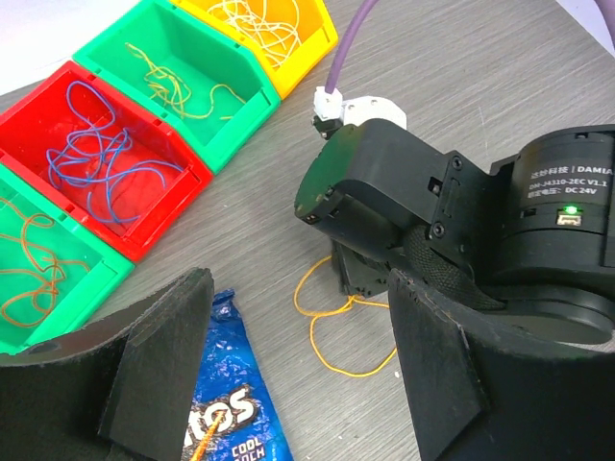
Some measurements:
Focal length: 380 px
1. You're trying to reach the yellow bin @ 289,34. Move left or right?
left
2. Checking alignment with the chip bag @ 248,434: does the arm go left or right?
left
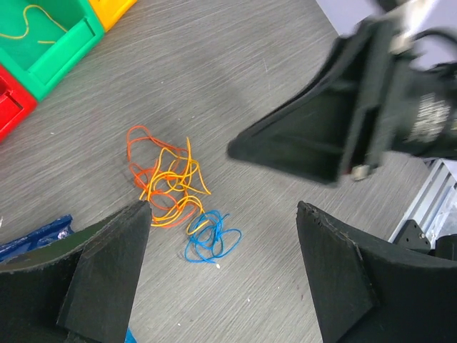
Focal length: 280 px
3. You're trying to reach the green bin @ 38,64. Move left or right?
left
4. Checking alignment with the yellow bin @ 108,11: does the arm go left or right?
left
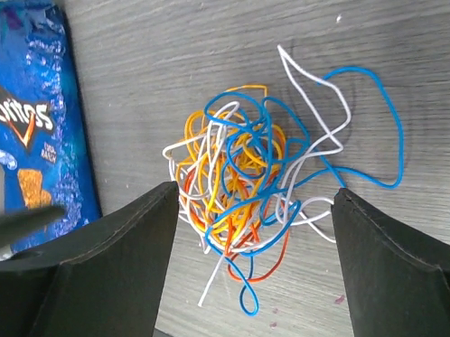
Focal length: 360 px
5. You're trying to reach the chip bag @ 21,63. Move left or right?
left
